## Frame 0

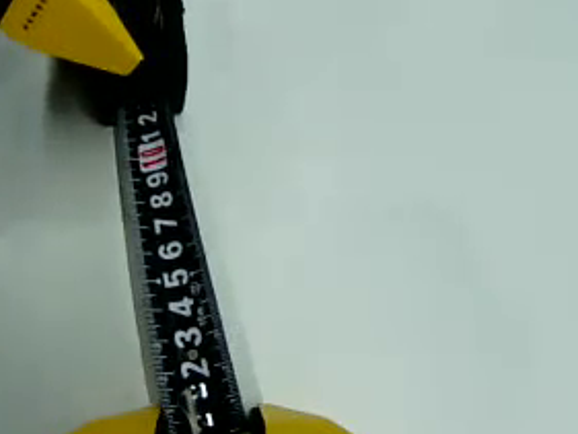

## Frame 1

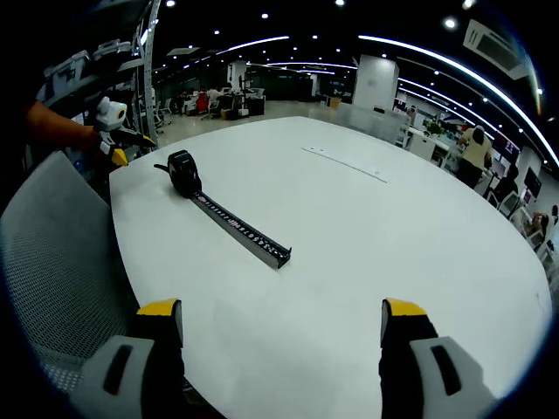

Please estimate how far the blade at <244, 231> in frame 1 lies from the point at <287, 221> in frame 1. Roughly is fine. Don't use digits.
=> Eight centimetres.
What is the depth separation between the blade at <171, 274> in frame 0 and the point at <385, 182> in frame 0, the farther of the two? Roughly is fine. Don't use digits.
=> Four centimetres.
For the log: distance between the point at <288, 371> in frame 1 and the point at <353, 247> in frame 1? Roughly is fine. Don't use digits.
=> Twenty centimetres.
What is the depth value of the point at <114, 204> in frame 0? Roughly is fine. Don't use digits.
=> Sixteen centimetres.
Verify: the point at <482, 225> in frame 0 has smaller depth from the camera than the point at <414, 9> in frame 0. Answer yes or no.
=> Yes.
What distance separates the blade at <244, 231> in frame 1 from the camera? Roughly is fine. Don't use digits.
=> Twenty-seven centimetres.
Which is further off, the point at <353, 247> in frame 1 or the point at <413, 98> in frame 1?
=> The point at <413, 98> in frame 1.
